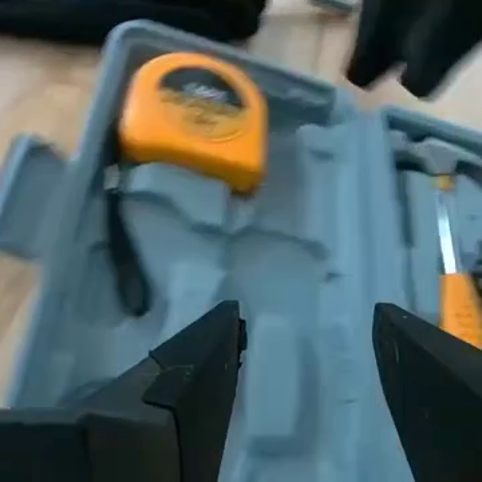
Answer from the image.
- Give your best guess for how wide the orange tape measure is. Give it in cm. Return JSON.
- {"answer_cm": 6.3}
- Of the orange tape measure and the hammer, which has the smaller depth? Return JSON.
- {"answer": "orange tape measure"}
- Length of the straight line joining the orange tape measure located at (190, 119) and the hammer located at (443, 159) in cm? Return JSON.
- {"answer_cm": 14.5}
